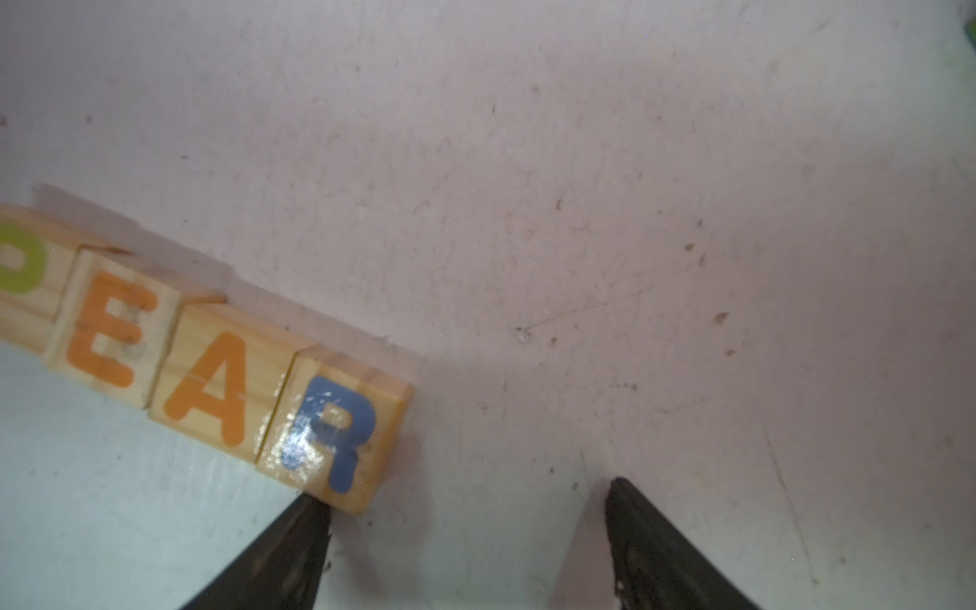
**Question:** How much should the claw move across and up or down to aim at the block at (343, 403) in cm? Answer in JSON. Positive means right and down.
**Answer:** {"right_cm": -3.5, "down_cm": -2.7}

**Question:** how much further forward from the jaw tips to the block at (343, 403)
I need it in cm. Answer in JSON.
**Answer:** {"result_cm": 0.5}

